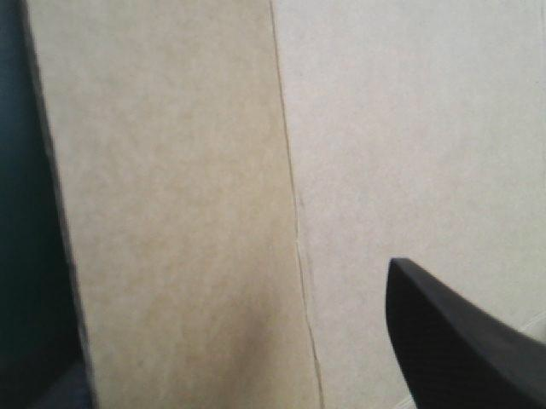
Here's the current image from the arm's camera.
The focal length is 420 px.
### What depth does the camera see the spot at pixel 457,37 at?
Roughly 22.4 cm

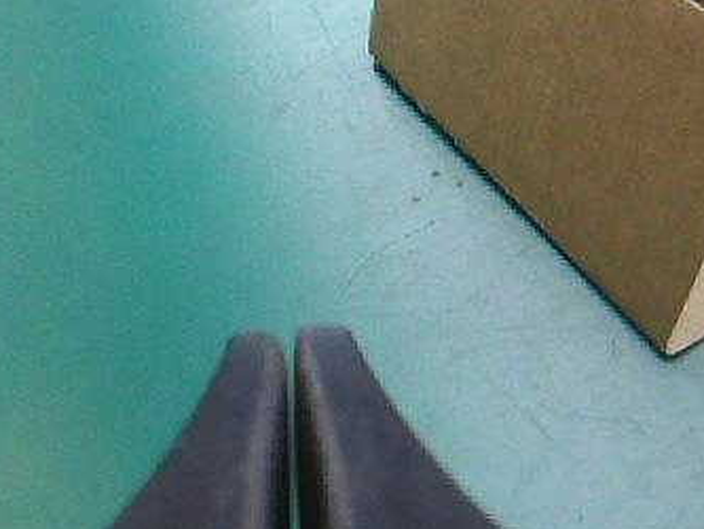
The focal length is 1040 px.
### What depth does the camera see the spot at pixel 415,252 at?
Roughly 37.1 cm

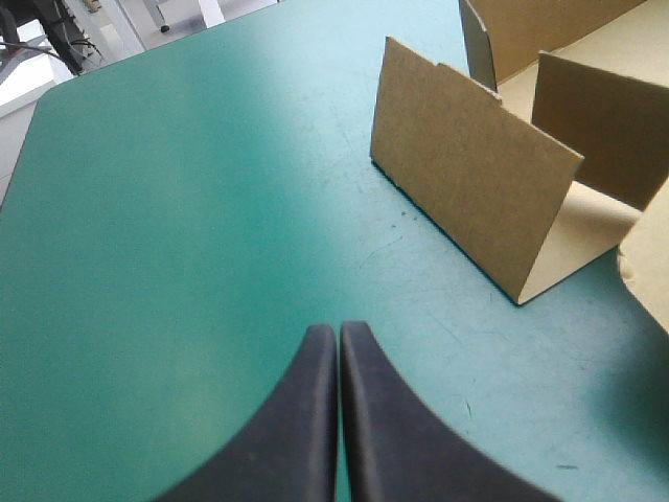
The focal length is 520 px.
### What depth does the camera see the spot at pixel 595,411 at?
Roughly 26.3 cm

